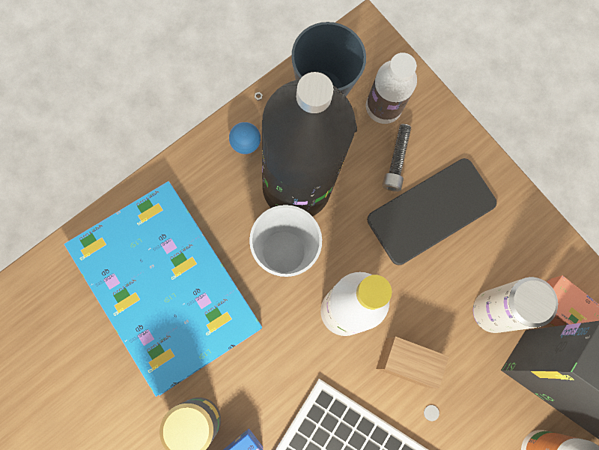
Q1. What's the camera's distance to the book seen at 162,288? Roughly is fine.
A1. The book seen at 162,288 sits about 31 inches away.

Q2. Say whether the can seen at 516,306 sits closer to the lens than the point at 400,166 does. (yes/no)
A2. Yes.

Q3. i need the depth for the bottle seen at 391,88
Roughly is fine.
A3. About 31 inches.

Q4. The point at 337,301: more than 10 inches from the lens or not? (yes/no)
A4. Yes.

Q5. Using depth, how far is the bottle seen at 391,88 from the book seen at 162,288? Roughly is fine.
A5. Around 14 inches, point to point.

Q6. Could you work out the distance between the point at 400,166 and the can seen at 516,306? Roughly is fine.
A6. 9 inches or so.

